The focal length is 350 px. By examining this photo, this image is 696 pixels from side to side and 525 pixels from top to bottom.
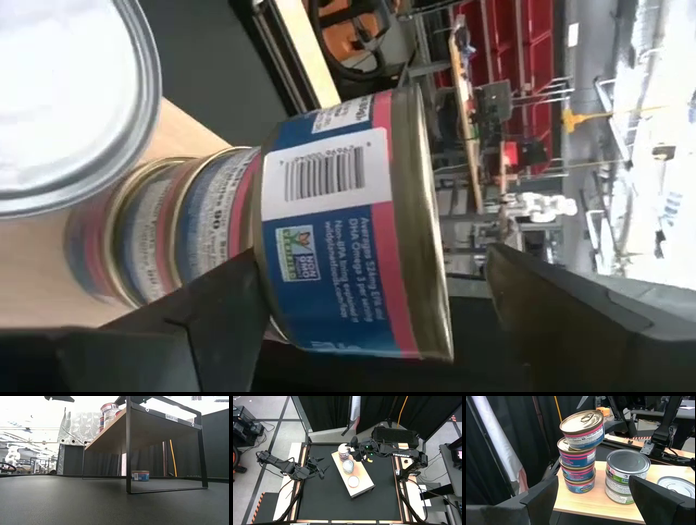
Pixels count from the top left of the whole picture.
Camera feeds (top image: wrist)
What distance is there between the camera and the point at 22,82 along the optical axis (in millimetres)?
82

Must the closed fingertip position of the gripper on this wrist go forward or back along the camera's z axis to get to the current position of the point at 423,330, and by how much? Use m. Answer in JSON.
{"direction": "back", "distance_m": 0.019}

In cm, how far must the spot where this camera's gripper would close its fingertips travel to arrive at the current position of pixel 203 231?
6.1

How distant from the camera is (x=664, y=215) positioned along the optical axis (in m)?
3.88

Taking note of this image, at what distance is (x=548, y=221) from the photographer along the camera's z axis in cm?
338.0

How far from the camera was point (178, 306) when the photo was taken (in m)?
0.06

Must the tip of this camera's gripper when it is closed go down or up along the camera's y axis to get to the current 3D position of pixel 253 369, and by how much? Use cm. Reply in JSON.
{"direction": "down", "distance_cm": 2.5}

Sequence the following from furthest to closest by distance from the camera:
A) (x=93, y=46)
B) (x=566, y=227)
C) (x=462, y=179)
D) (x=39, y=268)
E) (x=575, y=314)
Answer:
1. (x=566, y=227)
2. (x=462, y=179)
3. (x=39, y=268)
4. (x=93, y=46)
5. (x=575, y=314)

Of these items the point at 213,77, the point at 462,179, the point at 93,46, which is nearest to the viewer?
the point at 93,46

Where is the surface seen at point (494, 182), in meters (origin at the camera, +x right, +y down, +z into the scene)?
(1.546, -0.171, 3.730)

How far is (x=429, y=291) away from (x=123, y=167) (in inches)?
3.59

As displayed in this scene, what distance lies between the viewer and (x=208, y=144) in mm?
243

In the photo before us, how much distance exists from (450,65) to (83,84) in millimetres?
3308

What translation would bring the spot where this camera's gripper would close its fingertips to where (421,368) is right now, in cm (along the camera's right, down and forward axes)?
(22.7, 53.9, 103.7)

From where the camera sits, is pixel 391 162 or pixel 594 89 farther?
pixel 594 89

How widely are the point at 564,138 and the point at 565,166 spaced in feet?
1.15

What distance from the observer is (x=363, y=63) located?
2.28 m

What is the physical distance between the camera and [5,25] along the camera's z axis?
0.08m

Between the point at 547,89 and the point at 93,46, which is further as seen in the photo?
the point at 547,89

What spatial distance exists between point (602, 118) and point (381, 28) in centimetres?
348.7

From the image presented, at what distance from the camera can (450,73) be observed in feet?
10.79

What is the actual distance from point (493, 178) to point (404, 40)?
5.737 feet

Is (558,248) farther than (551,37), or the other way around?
(558,248)

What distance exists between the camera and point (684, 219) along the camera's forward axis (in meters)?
3.70

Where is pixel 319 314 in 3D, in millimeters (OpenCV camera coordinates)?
(-8, 30, 92)

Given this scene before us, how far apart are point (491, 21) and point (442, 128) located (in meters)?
1.32

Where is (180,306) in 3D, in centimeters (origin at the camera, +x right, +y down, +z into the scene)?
(-3.1, 2.0, 6.4)
